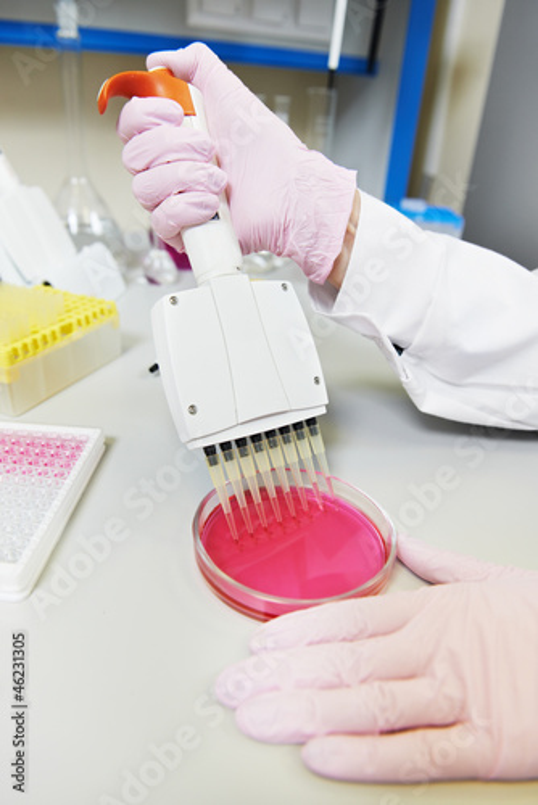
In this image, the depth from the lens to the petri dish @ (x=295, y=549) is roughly 39 cm.
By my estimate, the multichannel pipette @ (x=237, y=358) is 39 cm from the camera.
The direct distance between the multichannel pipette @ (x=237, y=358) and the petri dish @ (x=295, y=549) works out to 10 cm.
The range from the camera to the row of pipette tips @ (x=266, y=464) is 40 cm.
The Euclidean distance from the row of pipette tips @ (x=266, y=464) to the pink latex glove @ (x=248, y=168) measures 18 cm.
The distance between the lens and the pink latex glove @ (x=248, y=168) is 48 cm.
